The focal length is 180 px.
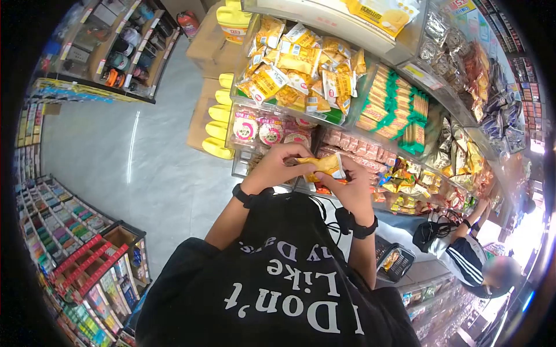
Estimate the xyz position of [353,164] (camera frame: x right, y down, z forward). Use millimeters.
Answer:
(130, -24, 323)

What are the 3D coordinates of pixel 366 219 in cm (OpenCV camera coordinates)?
(16.5, 8.6, 32.7)

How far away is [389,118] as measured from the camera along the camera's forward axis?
17.30 inches

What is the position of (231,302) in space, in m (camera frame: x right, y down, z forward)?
(-0.071, 0.165, 0.184)

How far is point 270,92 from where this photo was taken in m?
0.347

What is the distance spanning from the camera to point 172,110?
1127mm

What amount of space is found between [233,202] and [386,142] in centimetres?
52.8

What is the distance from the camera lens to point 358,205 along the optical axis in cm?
32.6

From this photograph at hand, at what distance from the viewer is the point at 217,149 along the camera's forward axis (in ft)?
2.375

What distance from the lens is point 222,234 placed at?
0.347 meters

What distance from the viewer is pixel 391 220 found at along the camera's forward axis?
1.150 metres

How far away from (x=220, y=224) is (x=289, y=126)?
0.384 meters

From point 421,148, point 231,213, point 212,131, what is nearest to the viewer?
point 231,213

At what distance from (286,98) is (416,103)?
0.433 meters

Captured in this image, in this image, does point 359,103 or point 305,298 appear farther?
point 359,103

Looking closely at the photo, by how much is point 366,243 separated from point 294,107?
369 millimetres

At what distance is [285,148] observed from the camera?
1.136 feet

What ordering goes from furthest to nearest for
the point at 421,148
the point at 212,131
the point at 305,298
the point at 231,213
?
the point at 212,131
the point at 421,148
the point at 231,213
the point at 305,298

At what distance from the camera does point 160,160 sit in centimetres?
129.9

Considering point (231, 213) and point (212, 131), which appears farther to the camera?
point (212, 131)

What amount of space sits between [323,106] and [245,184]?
261 mm

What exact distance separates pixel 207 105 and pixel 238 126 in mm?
479
